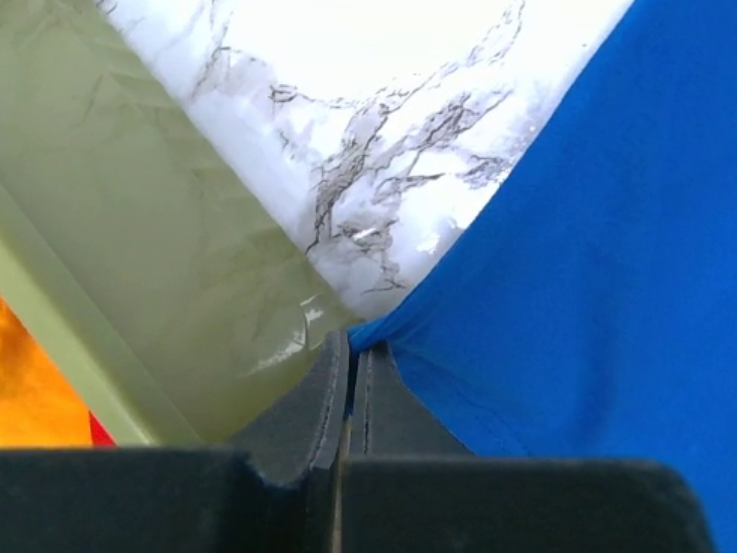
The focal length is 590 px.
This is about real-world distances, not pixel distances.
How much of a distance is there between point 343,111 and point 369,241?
0.059m

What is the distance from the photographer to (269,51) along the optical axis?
268mm

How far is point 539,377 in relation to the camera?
23.7 cm

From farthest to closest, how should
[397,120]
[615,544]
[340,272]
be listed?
[340,272] → [397,120] → [615,544]

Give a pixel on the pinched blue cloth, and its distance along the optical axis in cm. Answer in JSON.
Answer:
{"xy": [623, 238], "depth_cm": 22.4}

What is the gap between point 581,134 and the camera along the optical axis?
0.224 meters

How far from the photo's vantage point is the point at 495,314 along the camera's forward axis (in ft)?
0.779

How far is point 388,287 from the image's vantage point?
274 mm

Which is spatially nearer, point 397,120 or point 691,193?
point 691,193

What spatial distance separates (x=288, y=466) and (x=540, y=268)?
0.603 ft

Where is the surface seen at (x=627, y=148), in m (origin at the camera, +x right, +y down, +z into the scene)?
(0.098, -0.049, 0.219)

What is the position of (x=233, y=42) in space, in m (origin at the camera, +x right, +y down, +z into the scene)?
(-0.062, -0.108, 0.272)

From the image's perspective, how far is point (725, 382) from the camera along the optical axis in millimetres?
215

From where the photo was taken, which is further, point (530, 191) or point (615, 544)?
point (530, 191)

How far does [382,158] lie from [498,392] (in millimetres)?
112

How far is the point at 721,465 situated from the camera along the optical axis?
22.0cm

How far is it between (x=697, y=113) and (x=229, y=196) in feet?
0.632

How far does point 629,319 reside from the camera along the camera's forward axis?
0.225m
